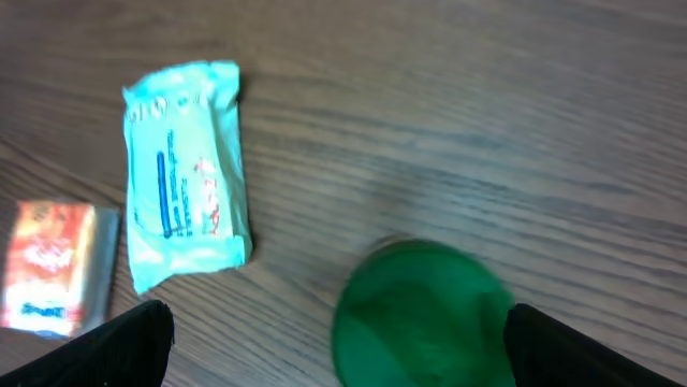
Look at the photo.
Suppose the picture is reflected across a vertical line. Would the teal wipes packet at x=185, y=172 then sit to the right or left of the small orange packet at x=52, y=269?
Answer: Left
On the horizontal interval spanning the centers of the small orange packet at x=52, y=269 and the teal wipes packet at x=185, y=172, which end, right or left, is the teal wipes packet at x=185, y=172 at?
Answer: Right
